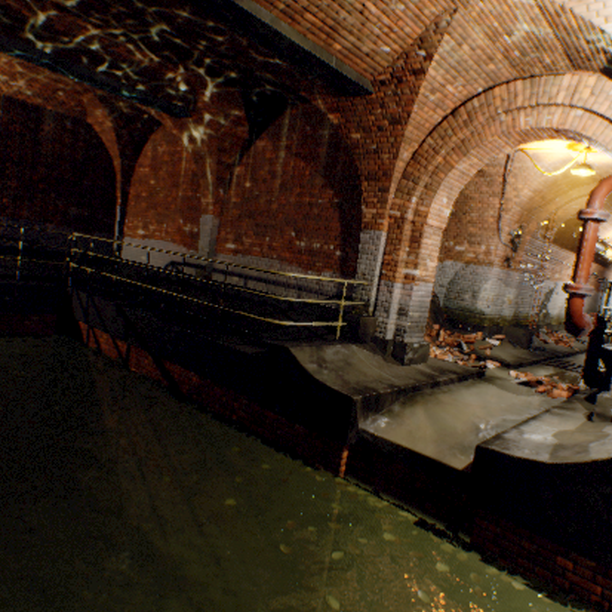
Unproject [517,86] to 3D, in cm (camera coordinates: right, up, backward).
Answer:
(317, 326, -685)

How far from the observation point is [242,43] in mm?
7286

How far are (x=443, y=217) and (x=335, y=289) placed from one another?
2.46m

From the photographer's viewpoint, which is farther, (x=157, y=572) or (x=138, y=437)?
(x=138, y=437)

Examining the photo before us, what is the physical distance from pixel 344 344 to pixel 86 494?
23.5 ft

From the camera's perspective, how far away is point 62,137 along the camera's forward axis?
1357 centimetres

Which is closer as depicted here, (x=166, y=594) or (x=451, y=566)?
(x=451, y=566)

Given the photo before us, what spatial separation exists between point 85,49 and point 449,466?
892cm

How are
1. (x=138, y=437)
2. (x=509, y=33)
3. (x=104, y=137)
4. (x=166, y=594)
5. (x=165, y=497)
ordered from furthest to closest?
(x=104, y=137), (x=138, y=437), (x=165, y=497), (x=166, y=594), (x=509, y=33)

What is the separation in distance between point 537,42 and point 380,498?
6134 millimetres

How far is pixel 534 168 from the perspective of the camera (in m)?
10.5

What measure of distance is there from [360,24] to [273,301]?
18.9 ft

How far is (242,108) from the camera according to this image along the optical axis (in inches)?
406

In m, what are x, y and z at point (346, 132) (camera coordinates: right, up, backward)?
(0.74, 3.06, -8.36)

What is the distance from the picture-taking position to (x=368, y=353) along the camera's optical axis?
7.99 meters

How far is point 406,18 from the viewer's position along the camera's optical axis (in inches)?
228

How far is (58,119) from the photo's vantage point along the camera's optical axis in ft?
44.0

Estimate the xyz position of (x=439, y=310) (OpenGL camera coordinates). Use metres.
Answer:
(3.80, -0.13, -13.12)

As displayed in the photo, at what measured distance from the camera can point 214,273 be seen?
11.9m

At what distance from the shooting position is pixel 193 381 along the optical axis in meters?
8.56

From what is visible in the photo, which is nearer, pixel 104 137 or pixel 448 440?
pixel 448 440

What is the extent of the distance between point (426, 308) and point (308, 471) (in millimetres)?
3825

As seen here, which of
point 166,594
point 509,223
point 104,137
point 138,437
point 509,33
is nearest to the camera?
point 509,33
